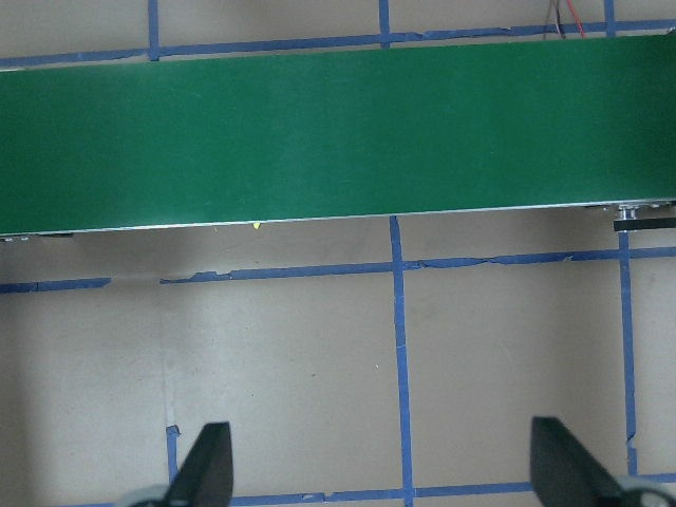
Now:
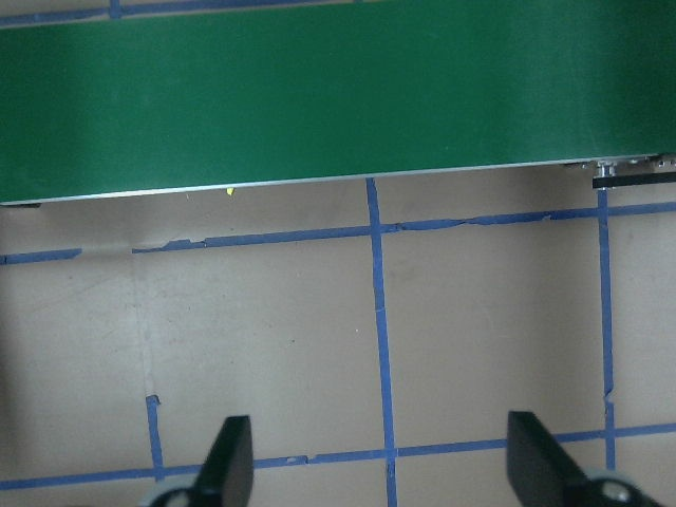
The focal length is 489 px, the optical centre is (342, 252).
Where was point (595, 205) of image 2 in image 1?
[616, 247]
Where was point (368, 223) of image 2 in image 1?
[390, 259]
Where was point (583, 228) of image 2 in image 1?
[604, 270]
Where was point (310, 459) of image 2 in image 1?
[326, 497]
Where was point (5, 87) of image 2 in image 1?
[49, 123]
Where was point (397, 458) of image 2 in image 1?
[415, 499]
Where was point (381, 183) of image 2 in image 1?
[404, 221]
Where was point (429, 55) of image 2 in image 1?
[454, 100]
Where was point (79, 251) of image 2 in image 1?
[109, 281]
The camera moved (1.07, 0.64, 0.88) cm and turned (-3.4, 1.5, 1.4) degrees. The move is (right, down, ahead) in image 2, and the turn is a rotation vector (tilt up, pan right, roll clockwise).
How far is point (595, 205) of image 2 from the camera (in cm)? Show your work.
Same point in image 1: (616, 247)
Lens distortion: small
Corrected for the turn = (616, 247) rotated by (3.4, -1.5, -1.4) degrees = (600, 212)
Shift in y = 212 - 205 = 7 px, too small to triangulate
Depth by eye ~ 51.2 cm
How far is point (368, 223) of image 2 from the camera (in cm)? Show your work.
Same point in image 1: (390, 259)
Lens distortion: small
Corrected for the turn = (390, 259) rotated by (3.4, -1.5, -1.4) degrees = (377, 229)
Shift in x = 377 - 368 = 9 px, too small to triangulate
Depth by eye ~ 50.8 cm
